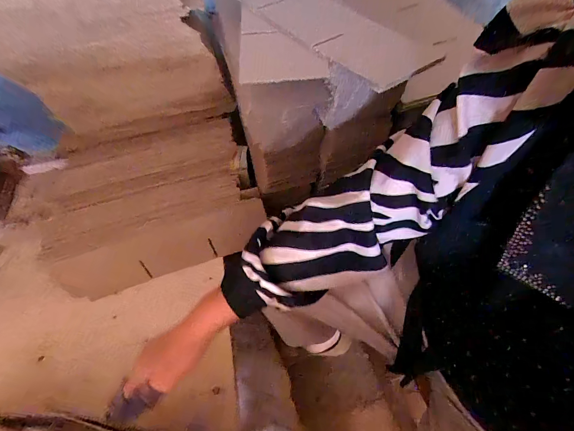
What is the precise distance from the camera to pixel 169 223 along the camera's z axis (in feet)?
1.766

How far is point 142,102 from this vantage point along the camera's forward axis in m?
0.631

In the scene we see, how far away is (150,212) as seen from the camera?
0.544 metres

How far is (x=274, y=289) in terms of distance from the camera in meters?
0.333

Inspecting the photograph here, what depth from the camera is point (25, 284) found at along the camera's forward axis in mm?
578

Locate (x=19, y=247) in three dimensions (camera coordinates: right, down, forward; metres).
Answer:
(-0.577, 0.069, 0.642)

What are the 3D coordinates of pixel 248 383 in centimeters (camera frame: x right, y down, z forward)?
(-8.0, 35.6, 62.9)

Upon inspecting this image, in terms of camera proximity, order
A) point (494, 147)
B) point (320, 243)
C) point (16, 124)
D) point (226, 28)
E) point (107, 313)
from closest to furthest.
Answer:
point (494, 147)
point (320, 243)
point (226, 28)
point (107, 313)
point (16, 124)

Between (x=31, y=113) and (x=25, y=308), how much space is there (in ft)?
1.597

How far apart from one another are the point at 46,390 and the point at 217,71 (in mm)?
636

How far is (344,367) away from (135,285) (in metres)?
0.519

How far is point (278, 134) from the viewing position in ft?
1.544

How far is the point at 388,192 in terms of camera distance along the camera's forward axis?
299 millimetres

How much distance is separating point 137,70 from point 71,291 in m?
0.437

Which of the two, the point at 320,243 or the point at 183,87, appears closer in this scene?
the point at 320,243

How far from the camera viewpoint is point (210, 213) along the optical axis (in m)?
0.546

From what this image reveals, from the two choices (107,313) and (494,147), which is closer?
(494,147)

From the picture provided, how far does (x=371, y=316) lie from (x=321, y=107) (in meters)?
0.309

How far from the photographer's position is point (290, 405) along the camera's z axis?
623 mm

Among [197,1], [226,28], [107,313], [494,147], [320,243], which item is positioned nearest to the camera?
[494,147]

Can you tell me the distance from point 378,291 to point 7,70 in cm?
72.5

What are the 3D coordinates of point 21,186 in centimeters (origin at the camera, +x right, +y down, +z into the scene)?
(-67.8, -7.5, 76.0)

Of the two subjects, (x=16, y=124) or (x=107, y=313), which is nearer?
(x=107, y=313)
